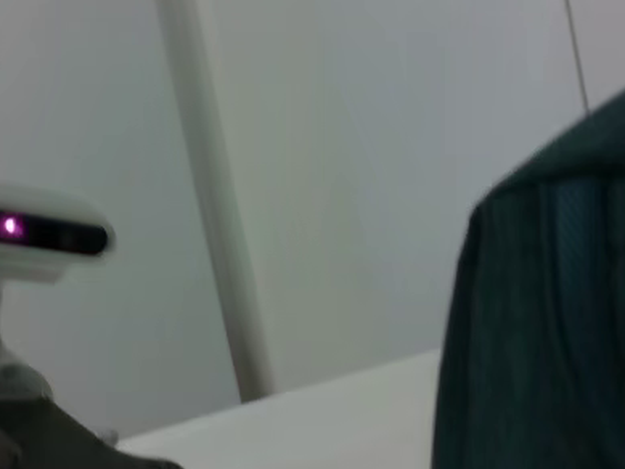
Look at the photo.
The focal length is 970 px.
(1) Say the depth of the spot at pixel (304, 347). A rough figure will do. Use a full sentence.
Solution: The spot at pixel (304, 347) lies at roughly 127 centimeters from the camera.
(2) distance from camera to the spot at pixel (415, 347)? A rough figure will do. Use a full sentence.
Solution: The spot at pixel (415, 347) sits 102 centimeters from the camera.
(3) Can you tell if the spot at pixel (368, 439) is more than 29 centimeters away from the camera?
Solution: Yes
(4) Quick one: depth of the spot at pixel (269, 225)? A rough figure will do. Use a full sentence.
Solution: The depth of the spot at pixel (269, 225) is 127 centimeters.
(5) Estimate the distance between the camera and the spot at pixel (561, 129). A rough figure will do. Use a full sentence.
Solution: The depth of the spot at pixel (561, 129) is 76 centimeters.
